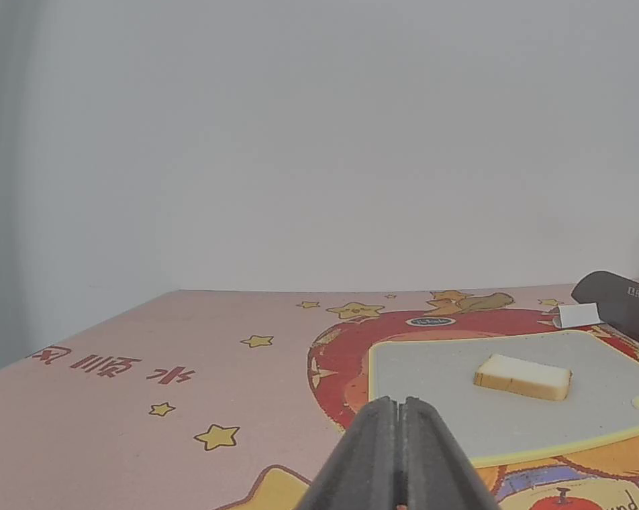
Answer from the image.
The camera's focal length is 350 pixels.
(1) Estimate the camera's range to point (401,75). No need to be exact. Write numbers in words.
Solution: Twenty-three inches
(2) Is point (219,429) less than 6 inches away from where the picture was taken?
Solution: No
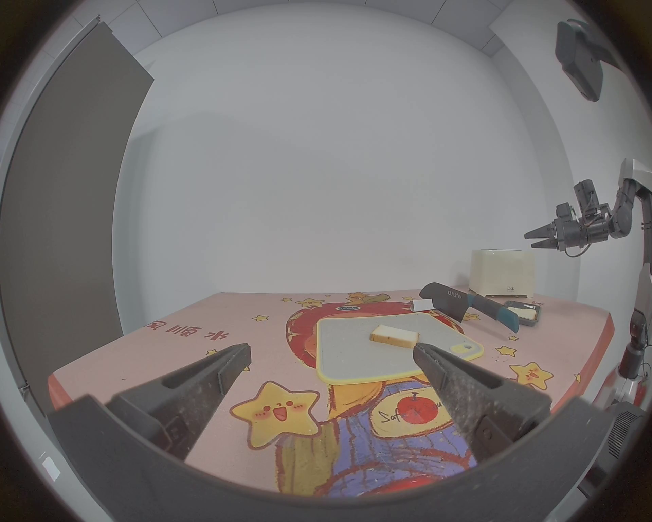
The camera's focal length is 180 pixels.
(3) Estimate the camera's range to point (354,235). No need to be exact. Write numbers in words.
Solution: Twenty-five inches
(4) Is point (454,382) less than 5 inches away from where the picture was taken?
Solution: Yes
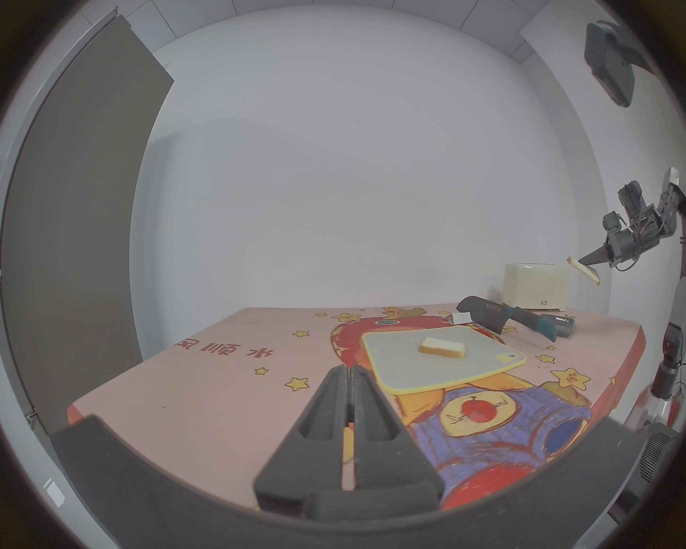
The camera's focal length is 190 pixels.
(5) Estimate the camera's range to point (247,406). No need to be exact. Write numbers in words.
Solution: Seven inches
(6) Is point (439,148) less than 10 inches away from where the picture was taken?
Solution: No
